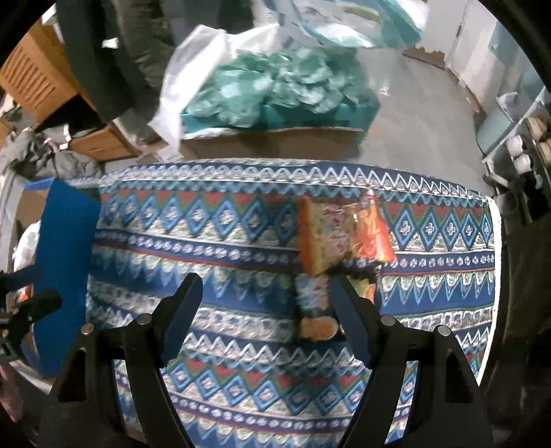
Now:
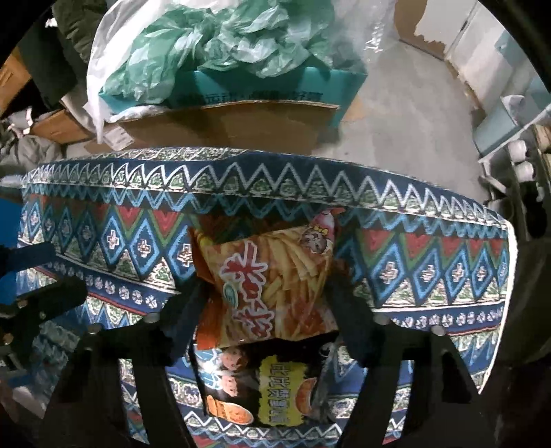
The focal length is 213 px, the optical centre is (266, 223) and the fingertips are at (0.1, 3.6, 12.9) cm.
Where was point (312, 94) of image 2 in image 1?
[343, 121]
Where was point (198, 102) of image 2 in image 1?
[264, 127]
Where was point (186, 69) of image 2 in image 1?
[263, 104]
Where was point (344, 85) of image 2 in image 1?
[365, 114]
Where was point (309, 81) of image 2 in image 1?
[341, 113]
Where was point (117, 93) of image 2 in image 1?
[206, 116]
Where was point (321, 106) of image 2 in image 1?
[350, 130]
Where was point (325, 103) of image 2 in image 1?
[352, 128]
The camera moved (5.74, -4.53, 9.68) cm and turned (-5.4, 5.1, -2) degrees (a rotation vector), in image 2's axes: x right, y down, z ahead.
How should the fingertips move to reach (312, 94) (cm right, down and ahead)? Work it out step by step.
Match in image 1: (343, 121)
Lens distortion: too large to triangulate
Estimated depth ≈ 22.3 cm
Right of the camera ≈ 5.7 cm
Down from the camera ≈ -15.8 cm
Offset = (right, down, depth) − fingertips = (5.7, -15.8, 22.3) − (0.1, 3.6, 12.9) = (5.6, -19.4, 9.4) cm
Is that point where the fingertips would close? no
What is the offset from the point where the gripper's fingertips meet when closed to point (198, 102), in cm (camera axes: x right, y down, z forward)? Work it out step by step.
Match in image 1: (264, 127)
Lens distortion: too large to triangulate
Estimated depth ≈ 22.7 cm
Right of the camera ≈ -8.6 cm
Down from the camera ≈ -15.2 cm
Offset = (right, down, depth) − fingertips = (-8.6, -15.2, 22.7) − (0.1, 3.6, 12.9) = (-8.7, -18.8, 9.8) cm
Is that point where the fingertips would close? no
